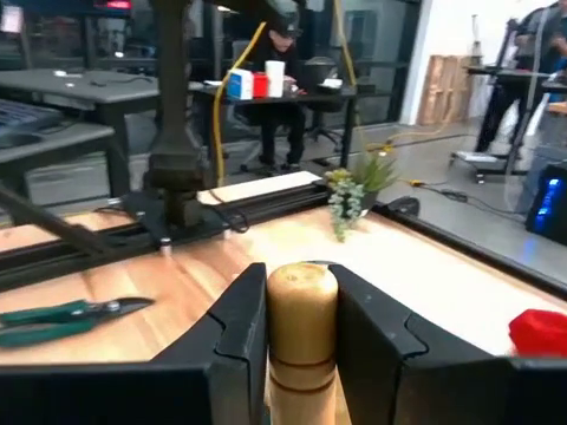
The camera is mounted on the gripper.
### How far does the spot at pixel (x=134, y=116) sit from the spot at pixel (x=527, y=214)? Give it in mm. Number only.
2844

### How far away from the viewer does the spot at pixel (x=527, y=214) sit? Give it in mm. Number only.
2852

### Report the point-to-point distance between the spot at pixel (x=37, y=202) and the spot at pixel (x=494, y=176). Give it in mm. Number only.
3854

